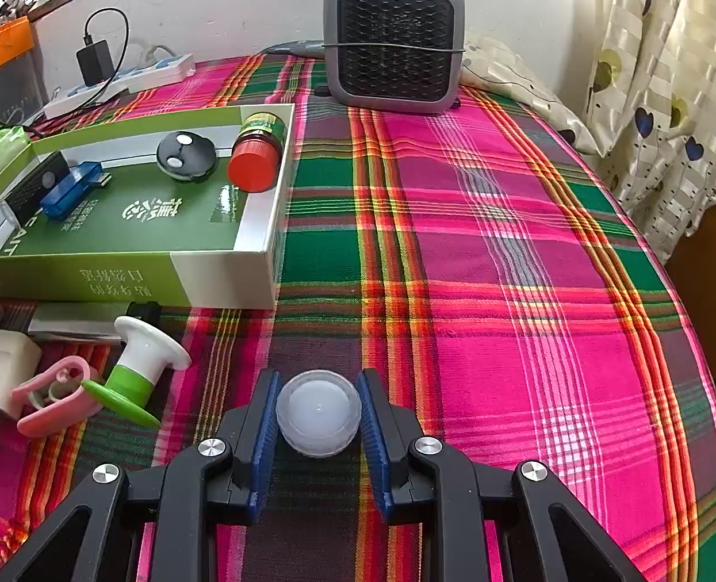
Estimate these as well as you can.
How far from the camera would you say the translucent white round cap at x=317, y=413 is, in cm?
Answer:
around 10.7 cm
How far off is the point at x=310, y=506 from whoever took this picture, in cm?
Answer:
around 10.0 cm
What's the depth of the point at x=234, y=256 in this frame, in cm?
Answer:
around 12.3 cm
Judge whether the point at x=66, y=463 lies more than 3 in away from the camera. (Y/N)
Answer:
Y
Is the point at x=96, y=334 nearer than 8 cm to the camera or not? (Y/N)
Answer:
N
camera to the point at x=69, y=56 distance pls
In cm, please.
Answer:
around 38.1 cm
